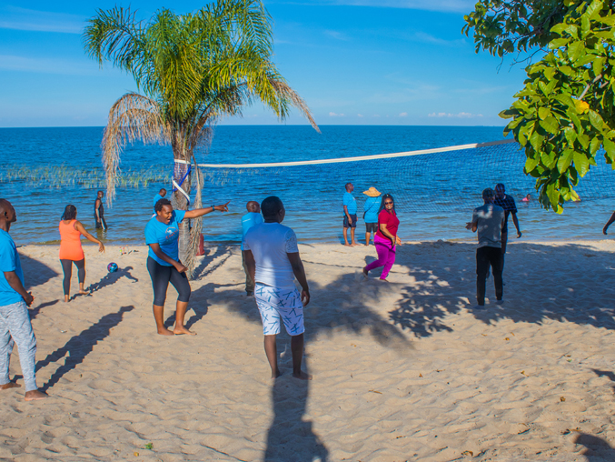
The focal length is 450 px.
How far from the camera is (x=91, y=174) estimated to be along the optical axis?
35.4m

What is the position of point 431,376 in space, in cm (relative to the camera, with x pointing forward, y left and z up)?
(481, -133, -156)

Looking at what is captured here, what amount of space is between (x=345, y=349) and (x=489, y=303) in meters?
2.90

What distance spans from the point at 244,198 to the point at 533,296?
17.8 meters

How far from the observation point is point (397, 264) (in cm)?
1008

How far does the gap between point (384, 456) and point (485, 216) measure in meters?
4.15

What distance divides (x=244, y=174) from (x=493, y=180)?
17.8 m

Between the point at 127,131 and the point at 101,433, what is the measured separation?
19.6 feet

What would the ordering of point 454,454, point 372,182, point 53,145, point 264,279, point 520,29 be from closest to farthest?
point 454,454, point 264,279, point 520,29, point 372,182, point 53,145

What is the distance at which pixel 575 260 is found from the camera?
9774mm

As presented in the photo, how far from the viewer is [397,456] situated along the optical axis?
340cm

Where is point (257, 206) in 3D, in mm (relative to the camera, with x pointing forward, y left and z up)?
(6760, 747, 362)

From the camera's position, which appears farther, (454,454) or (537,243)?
(537,243)

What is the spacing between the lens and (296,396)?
14.6 ft

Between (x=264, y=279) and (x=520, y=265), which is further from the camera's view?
(x=520, y=265)

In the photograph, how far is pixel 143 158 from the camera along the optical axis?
54.1 metres

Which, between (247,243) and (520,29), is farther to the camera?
(520,29)

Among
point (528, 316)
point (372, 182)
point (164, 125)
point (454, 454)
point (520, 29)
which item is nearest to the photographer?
point (454, 454)

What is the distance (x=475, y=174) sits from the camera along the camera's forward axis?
31.6 meters

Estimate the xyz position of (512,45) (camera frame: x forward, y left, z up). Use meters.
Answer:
(5.65, -2.60, 2.35)

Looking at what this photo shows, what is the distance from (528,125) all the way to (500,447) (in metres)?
2.42

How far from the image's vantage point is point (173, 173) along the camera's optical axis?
8200 millimetres

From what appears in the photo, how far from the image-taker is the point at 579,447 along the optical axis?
10.8 feet
